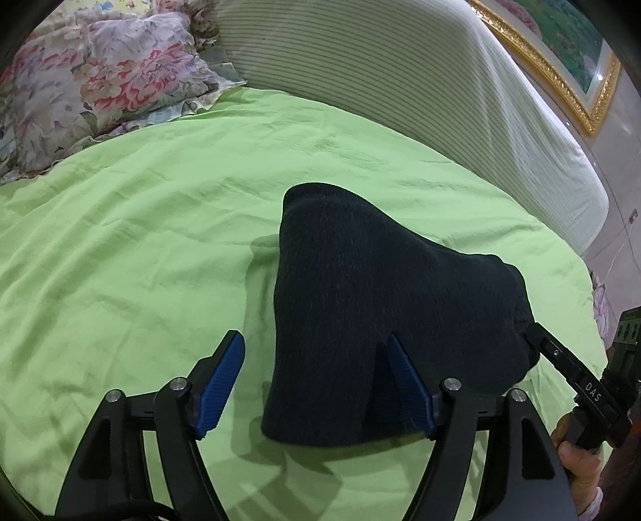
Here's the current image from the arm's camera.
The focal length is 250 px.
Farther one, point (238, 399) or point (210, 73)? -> Of point (238, 399) and point (210, 73), the one with the larger depth is point (210, 73).
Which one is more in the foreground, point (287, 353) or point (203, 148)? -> Between point (203, 148) and point (287, 353), the nearer to the camera turns out to be point (287, 353).
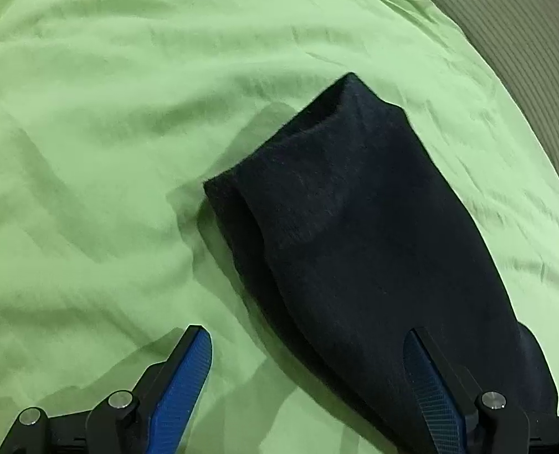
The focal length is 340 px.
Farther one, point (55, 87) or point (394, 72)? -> Of point (55, 87) and point (394, 72), the one with the larger depth is point (394, 72).
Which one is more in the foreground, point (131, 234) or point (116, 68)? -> Between point (116, 68) and point (131, 234), the nearer to the camera turns out to be point (131, 234).
